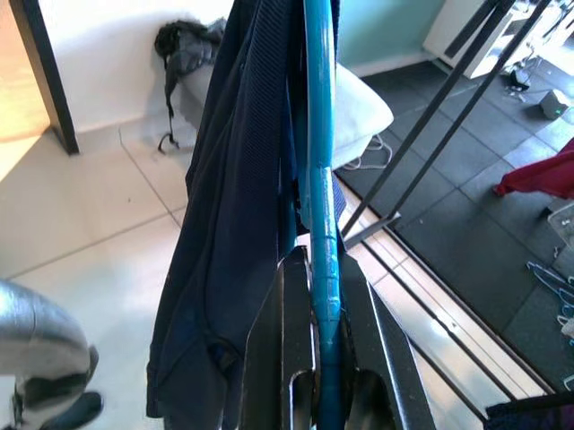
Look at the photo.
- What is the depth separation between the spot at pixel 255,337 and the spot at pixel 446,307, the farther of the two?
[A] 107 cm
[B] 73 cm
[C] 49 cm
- A
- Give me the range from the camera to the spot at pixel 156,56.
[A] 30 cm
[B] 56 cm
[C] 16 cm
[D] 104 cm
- D
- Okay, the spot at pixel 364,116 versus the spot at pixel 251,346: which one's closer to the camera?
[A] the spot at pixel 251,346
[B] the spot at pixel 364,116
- A
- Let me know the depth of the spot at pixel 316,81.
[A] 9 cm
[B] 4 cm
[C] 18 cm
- A
